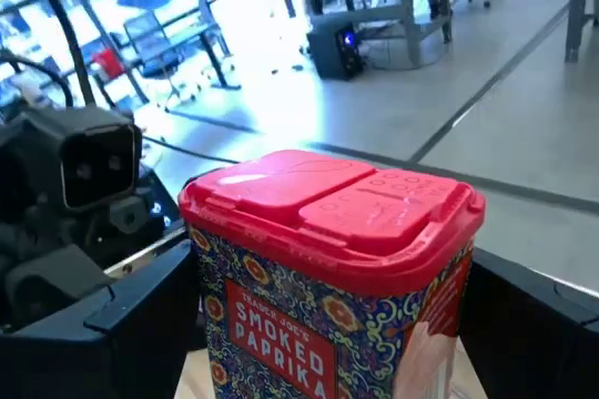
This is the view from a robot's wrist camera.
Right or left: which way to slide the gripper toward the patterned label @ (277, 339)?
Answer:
left
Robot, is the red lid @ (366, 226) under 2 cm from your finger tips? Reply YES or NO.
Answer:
NO
